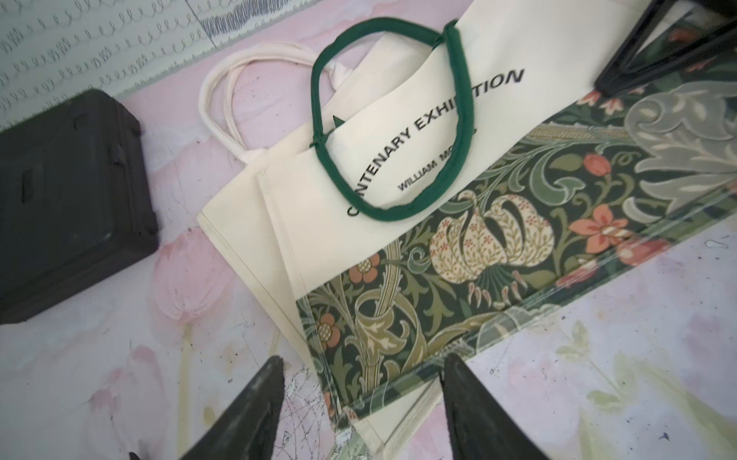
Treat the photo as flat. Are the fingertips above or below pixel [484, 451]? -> Above
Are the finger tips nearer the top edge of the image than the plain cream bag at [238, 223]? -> Nope
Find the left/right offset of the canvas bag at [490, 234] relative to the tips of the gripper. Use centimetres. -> right by 9.8
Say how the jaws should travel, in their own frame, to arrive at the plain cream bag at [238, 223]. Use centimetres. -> left by 15.5; down by 5.8; forward by 22.7
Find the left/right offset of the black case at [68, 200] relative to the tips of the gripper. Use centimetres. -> left by 32.4
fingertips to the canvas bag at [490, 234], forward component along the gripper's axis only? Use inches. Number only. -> 4.4
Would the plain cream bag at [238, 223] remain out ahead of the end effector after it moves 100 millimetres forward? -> Yep
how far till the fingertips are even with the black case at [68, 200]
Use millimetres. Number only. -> 202
